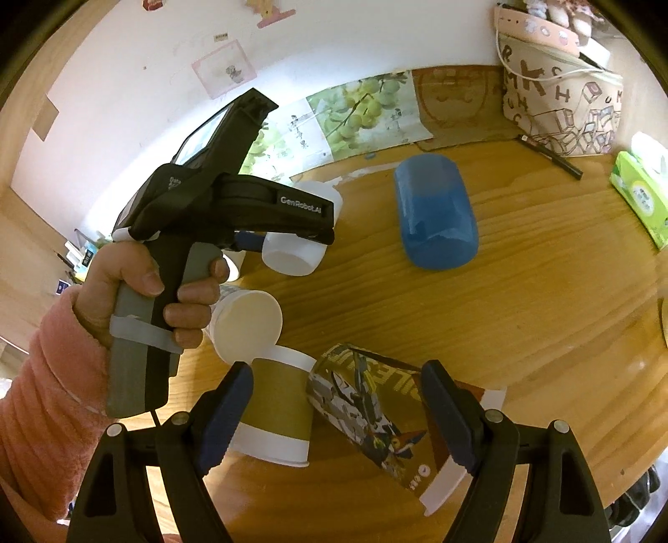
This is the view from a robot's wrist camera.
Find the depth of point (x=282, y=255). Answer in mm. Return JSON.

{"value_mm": 231}

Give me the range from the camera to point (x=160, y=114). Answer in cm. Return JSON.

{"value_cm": 23.6}

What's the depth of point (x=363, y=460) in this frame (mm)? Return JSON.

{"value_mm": 170}

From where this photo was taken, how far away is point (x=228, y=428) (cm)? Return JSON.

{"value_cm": 8.1}

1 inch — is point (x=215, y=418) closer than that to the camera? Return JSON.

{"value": false}

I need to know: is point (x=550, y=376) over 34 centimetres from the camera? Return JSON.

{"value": false}

